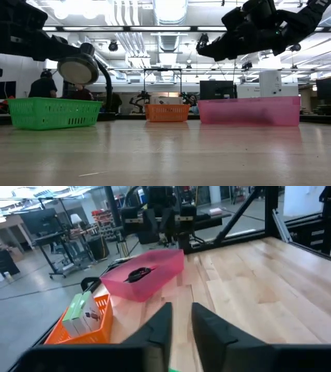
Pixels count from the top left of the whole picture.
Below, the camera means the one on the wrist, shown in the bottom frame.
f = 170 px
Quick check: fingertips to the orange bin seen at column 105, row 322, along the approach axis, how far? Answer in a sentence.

The remaining forward travel before the fingers are even with the orange bin seen at column 105, row 322 is 199 millimetres.

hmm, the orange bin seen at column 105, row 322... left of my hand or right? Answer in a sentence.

Horizontally, the orange bin seen at column 105, row 322 is offset from the gripper to the left.

